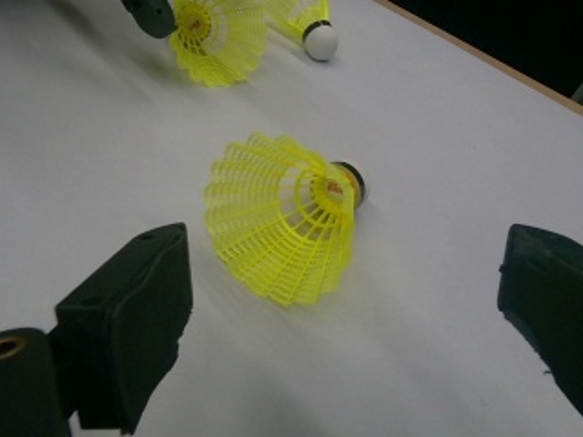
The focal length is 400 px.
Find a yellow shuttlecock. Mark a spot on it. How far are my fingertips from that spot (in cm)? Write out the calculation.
Where the fingertips would meet: pixel (342, 241), depth ≈ 11.2 cm
Yellow shuttlecock: pixel (219, 37), depth ≈ 25.7 cm
Ahead = object depth - fingertip depth = 25.7 - 11.2 = 14.5 cm
Right of the fingertips ≈ -6.8 cm
Down from the fingertips ≈ -12.4 cm
Straight-line distance = sqrt(ahead^2 + right^2 + down^2) = sqrt(14.5^2 + (-6.8)^2 + (-12.4)^2) = 20.3 cm
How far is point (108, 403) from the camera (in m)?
0.064
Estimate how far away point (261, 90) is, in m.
0.272
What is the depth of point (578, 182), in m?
0.287
